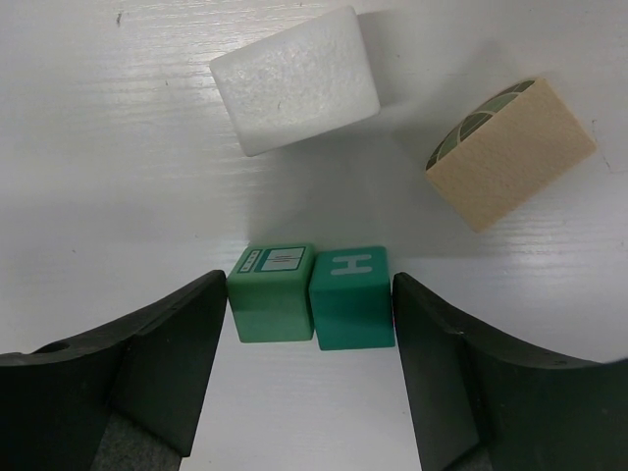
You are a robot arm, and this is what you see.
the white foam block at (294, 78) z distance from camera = 4.3 inches
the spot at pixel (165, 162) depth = 6.1 inches
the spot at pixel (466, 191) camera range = 5.0 inches
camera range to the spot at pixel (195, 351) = 4.5 inches
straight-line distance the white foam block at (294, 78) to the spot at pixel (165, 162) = 2.9 inches
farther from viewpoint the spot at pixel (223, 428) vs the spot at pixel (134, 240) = the spot at pixel (223, 428)
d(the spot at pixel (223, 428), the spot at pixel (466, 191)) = 7.3 inches
